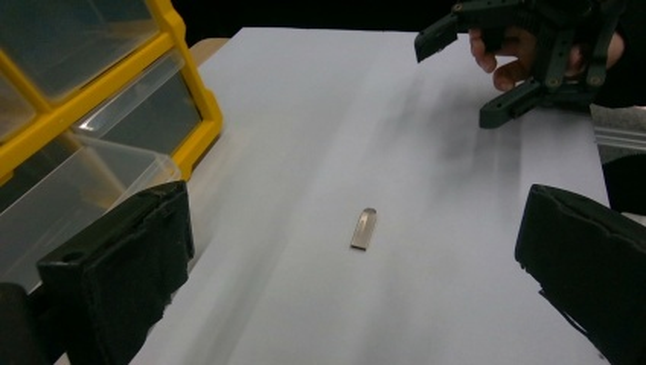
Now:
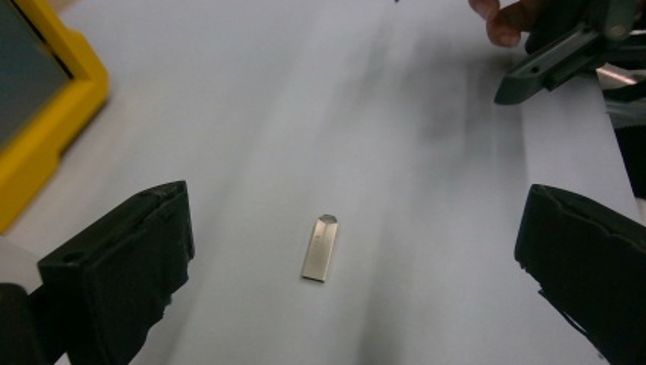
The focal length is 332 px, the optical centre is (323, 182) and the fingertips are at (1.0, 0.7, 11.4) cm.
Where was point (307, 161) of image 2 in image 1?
[356, 173]
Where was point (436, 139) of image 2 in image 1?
[451, 158]
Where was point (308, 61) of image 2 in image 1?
[359, 105]
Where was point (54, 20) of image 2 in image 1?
[200, 84]
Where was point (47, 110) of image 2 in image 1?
[188, 139]
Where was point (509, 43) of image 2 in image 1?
[506, 88]
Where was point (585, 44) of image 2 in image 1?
[533, 90]
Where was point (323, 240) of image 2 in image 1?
[366, 223]
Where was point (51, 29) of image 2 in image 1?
[197, 89]
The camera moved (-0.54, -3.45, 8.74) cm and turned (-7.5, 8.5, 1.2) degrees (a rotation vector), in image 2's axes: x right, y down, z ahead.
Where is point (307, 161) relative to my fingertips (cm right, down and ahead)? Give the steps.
In image 1: (356, 173)
Lens distortion: small
Corrected for the turn = (356, 173) rotated by (7.5, -8.5, -1.2) degrees = (306, 129)
Disparity in y = 129 - 161 = -32 px
Pixels from centre = 129 - 182 = -53 px
Depth = (focal length * move down - pixels from centre * move ahead) / disparity = (332 * (-3.45) - (-53) * 8.74) / (-32) = (-1145.4 - (-463.22)) / (-32) = -682.18 / (-32) = 21.3 cm
Right of the camera = (x - centre x) * depth / focal length = (307 - 323) * 21.3 / 332 = -1.0 cm
Down from the camera = (y - centre y) * depth / focal length = (161 - 182) * 21.3 / 332 = -1.3 cm
Offset = (right, down, depth) - fingertips = (-1.0, -1.3, 21.3) - (1.0, 0.7, 11.4) = (-2.0, -2.0, 9.9) cm
Is that point where the fingertips would close? no
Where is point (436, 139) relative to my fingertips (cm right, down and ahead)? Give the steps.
In image 1: (451, 158)
Lens distortion: small
Corrected for the turn = (451, 158) rotated by (7.5, -8.5, -1.2) degrees = (398, 114)
Disparity in x = 398 - 436 = -38 px
Pixels from centre = 398 - 323 = 75 px
Depth = (focal length * move right - pixels from centre * move ahead) / disparity = (332 * (-0.54) - 75 * 8.74) / (-38) = (-179.28 - 655.5) / (-38) = -834.78 / (-38) = 22.0 cm
Right of the camera = (x - centre x) * depth / focal length = (436 - 323) * 22.0 / 332 = 7.5 cm
Down from the camera = (y - centre y) * depth / focal length = (139 - 182) * 22.0 / 332 = -2.8 cm
Offset = (right, down, depth) - fingertips = (7.5, -2.8, 22.0) - (1.0, 0.7, 11.4) = (6.5, -3.5, 10.6) cm
Is that point where the fingertips would close? no
